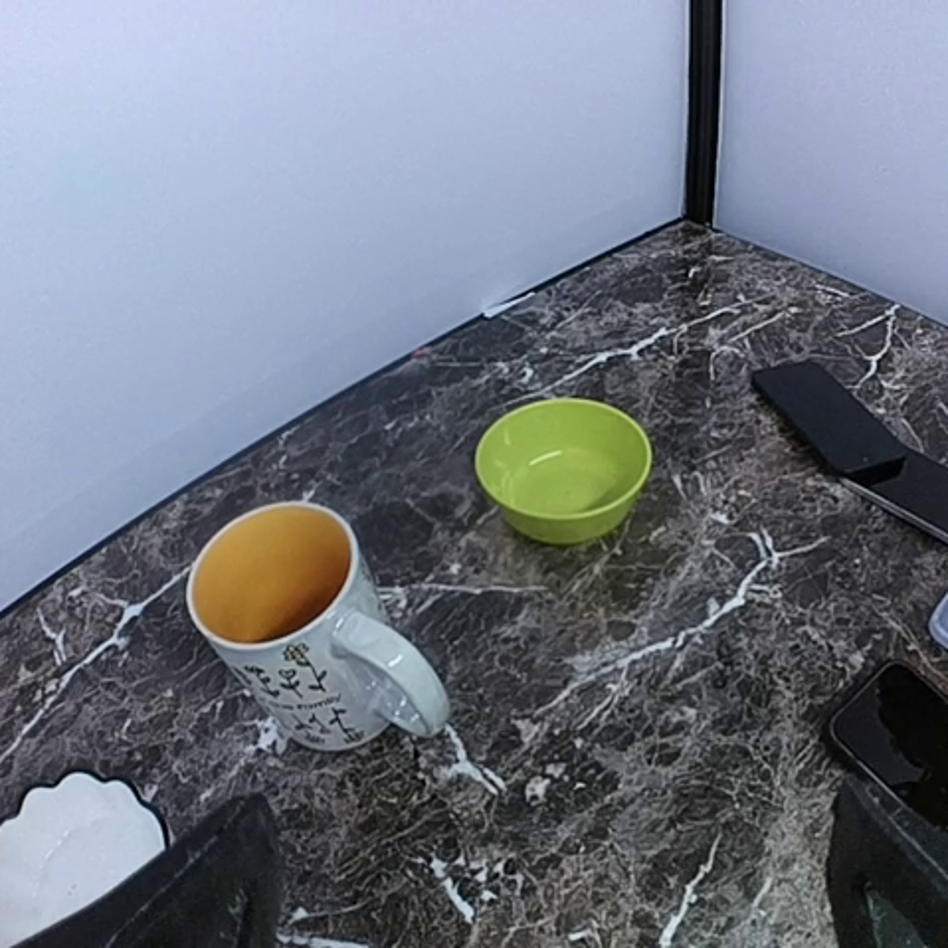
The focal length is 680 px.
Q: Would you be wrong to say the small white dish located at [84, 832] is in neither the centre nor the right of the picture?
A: No
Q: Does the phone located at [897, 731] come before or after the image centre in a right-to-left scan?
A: Before
